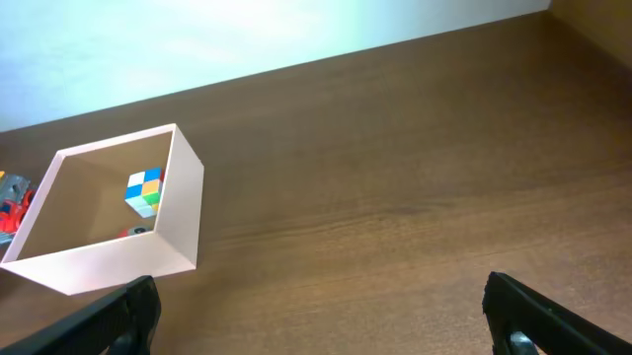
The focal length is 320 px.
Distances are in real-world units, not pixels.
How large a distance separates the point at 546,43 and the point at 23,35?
0.990 m

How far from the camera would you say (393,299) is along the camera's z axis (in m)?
0.365

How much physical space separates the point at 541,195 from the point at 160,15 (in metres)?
0.694

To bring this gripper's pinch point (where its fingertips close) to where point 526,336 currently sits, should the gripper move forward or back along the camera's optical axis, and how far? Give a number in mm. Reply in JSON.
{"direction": "back", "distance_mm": 23}

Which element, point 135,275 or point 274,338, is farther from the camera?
point 135,275

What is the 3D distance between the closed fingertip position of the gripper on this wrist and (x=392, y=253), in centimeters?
32.6

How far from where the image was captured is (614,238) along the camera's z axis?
367mm

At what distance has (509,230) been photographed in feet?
1.290

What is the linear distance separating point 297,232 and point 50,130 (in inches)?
25.31

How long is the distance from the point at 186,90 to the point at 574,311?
0.753 meters

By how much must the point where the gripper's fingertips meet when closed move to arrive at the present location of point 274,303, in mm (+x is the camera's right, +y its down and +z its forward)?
(-47, 118, 290)

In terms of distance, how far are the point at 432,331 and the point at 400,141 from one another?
0.283 metres

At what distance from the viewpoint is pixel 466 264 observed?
14.80 inches

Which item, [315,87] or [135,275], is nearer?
[135,275]

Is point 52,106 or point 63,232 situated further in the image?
point 52,106

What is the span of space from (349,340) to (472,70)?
0.524 metres

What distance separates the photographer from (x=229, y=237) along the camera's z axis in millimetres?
453

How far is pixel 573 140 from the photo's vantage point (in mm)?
461

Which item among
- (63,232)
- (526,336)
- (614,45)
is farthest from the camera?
(614,45)

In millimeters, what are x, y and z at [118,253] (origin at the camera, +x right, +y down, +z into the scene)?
(-227, 91, 373)

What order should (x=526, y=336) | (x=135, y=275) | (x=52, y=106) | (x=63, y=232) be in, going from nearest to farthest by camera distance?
(x=526, y=336) < (x=135, y=275) < (x=63, y=232) < (x=52, y=106)

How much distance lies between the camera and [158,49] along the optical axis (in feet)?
2.110

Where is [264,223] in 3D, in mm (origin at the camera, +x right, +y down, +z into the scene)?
(-70, 67, 458)

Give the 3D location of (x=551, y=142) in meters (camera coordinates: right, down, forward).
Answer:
(0.349, -0.050, 0.465)

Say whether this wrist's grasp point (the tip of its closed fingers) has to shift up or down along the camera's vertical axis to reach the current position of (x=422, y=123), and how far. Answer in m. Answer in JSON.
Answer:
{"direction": "up", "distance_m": 0.122}

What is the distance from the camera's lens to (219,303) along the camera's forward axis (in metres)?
0.395

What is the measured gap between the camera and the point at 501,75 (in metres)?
0.575
